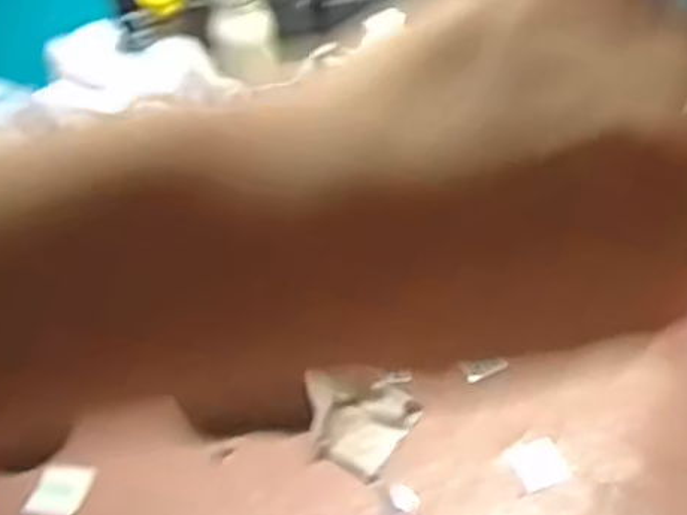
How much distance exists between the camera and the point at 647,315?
0.175m

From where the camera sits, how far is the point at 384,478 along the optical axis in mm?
783

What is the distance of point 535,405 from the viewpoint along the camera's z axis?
2.800ft

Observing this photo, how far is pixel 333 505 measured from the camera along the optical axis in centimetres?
77.1

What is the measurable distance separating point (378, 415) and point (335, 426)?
0.045 meters

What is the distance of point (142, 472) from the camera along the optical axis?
2.686ft

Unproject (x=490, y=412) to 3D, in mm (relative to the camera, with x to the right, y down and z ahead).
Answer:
(146, 154, 842)

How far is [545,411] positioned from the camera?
0.847 m

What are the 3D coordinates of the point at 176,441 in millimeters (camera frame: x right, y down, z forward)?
(-156, 175, 841)

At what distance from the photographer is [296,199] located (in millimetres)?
139

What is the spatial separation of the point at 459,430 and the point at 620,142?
0.696m

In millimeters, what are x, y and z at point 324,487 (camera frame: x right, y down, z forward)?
(-15, 208, 783)

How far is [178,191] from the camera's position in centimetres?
13.8

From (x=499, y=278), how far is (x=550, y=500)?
64.3cm

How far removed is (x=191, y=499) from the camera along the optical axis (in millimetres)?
801
